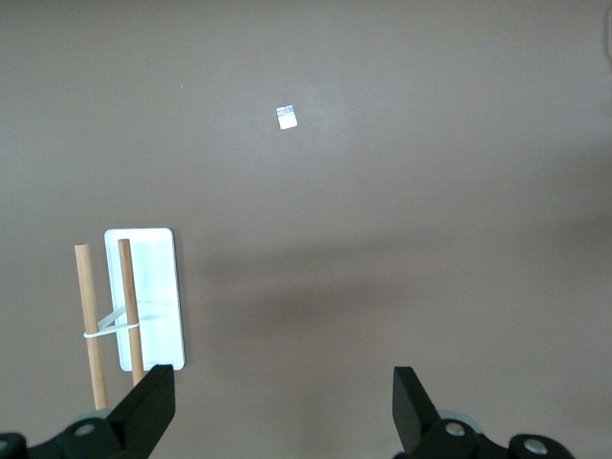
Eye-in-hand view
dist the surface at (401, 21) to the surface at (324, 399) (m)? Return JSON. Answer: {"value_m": 0.610}
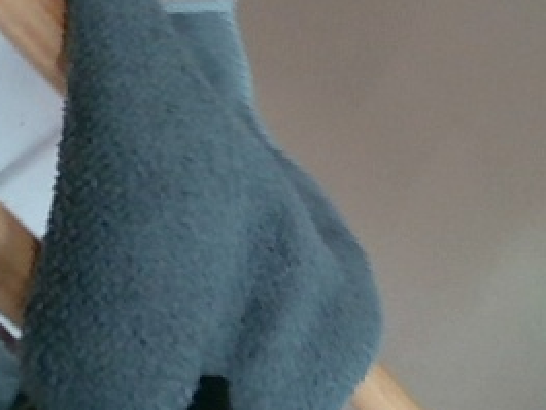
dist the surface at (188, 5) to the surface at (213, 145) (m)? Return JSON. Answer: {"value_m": 0.106}
